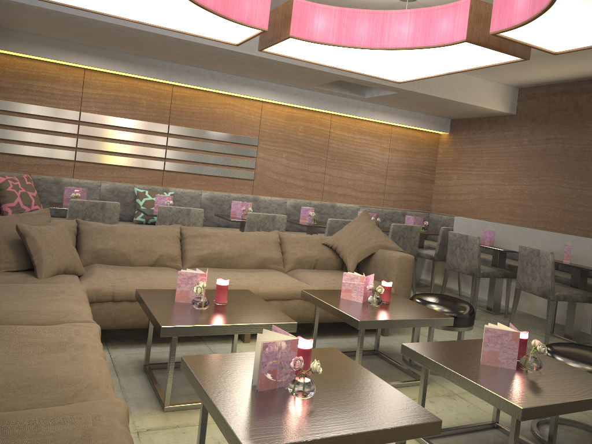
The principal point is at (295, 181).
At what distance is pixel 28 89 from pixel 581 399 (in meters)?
5.11

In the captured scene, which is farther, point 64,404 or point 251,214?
point 251,214

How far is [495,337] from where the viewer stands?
2158 millimetres

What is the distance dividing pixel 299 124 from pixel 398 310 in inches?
146

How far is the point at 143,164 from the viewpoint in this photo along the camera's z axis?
5.51 m

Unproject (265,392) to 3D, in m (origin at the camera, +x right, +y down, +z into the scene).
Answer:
(-0.10, 0.68, 1.64)

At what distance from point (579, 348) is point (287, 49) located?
2287 millimetres

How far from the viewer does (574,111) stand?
5.52m

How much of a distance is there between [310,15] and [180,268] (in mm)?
1894

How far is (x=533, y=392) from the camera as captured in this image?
190 cm

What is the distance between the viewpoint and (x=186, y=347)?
3.13 meters

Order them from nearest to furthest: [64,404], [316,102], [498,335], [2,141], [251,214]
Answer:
[64,404], [498,335], [251,214], [2,141], [316,102]

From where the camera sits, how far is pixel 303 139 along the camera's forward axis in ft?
20.9

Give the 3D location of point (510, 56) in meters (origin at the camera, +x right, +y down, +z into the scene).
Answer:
(1.18, -0.69, 2.81)

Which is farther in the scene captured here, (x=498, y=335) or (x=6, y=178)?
(x=6, y=178)

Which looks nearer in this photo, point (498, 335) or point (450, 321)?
point (498, 335)

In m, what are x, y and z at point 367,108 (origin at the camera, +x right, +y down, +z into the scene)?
(0.92, -0.93, 6.55)

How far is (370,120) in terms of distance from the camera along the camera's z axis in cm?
678

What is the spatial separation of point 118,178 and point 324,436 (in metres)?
4.53

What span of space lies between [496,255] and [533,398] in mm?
3461

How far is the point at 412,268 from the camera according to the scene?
3885 mm

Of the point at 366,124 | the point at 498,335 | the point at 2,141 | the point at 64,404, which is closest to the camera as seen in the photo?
the point at 64,404

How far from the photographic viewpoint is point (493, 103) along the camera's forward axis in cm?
604
